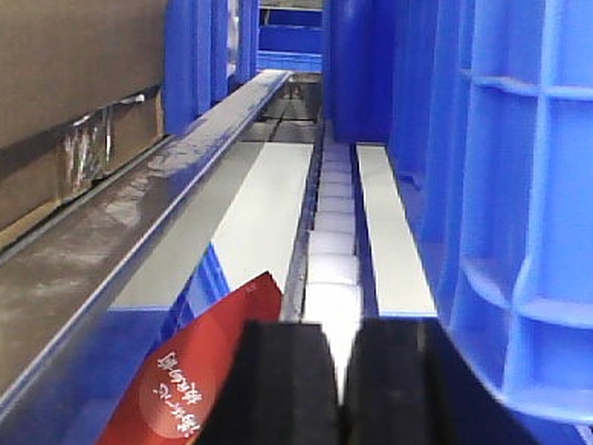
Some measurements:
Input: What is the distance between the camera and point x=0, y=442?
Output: 17.4 cm
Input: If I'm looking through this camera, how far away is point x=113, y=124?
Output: 46.9 cm
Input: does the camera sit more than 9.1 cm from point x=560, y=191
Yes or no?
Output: Yes
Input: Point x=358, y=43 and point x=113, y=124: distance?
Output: 23.4 cm
